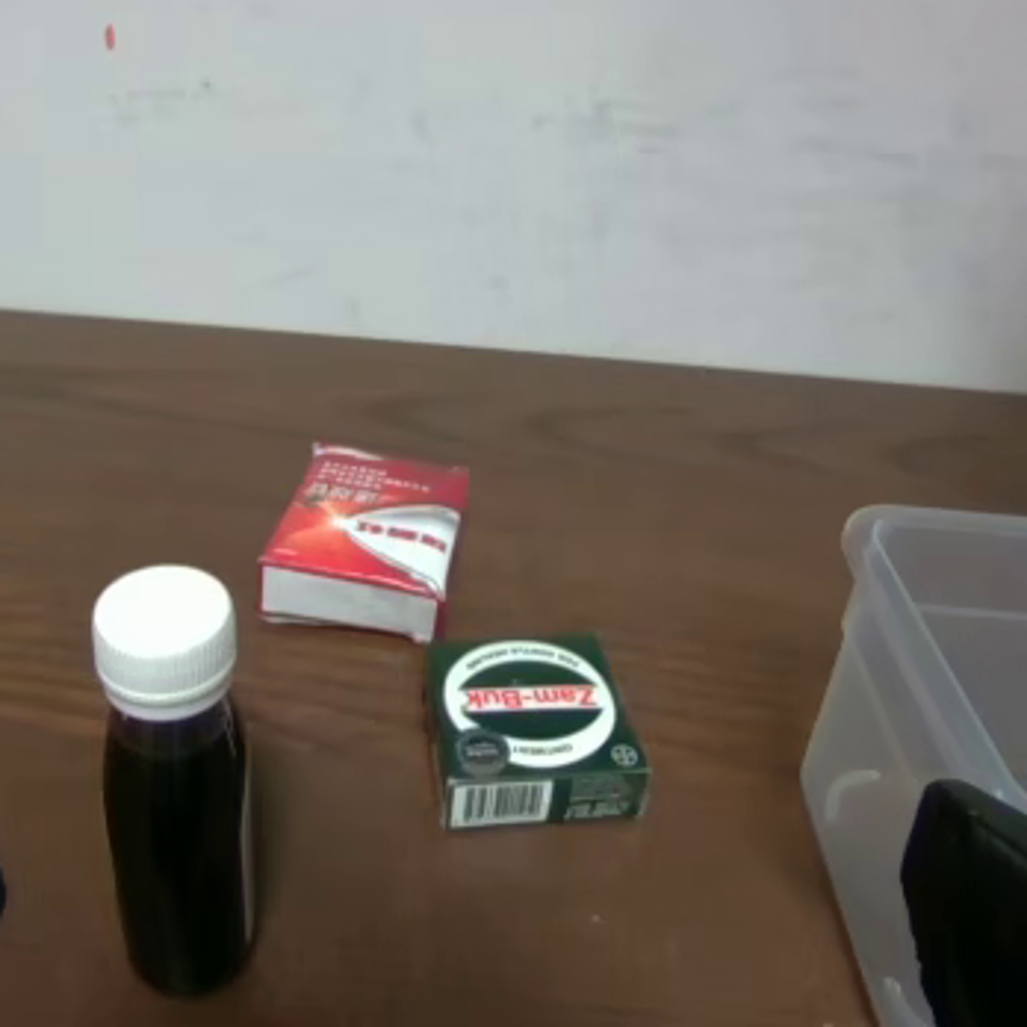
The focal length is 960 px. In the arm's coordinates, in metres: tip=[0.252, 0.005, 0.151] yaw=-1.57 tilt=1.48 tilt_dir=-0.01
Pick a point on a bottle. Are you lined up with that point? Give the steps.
Bottle: at (175, 771)
Where the gripper would land if it went straight down: below the picture
Gap right in the picture ≈ -0.046 m
Gap up in the picture ≈ 0.083 m
Picture right, in the arm's axes = (cos(yaw), sin(yaw)) = (cos(-1.57), sin(-1.57)) = (0.001, -1.000)
Picture up, in the arm's axes = (-sin(yaw), cos(yaw)) = (1.000, 0.001)
Move = gap right × picture right + gap up × picture up = -0.046 × (0.001, -1.000) + 0.083 × (1.000, 0.001) = (0.083, 0.046) m
New position = tip + move = (0.252, 0.005) + (0.083, 0.046) = (0.335, 0.051) m
Distance to move = √(0.083² + 0.046²) = 0.095 m
Lined up (within 0.02 m)? 0.095 ≥ 0.02, so no
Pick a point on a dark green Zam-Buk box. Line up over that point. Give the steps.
Dark green Zam-Buk box: at (544, 762)
Where the gripper would land if it went straight down: below the picture
Gap right in the picture ≈ 0.048 m
Gap up in the picture ≈ 0.142 m
Picture right, in the arm's axes = (cos(yaw), sin(yaw)) = (cos(-1.57), sin(-1.57)) = (0.001, -1.000)
Picture up, in the arm's axes = (-sin(yaw), cos(yaw)) = (1.000, 0.001)
Move = gap right × picture right + gap up × picture up = 0.048 × (0.001, -1.000) + 0.142 × (1.000, 0.001) = (0.142, -0.048) m
New position = tip + move = (0.252, 0.005) + (0.142, -0.048) = (0.394, -0.043) m
Distance to move = √(0.142² + (-0.048)²) = 0.150 m
Already lined up (within 0.02 m)? 0.150 ≥ 0.02, so no
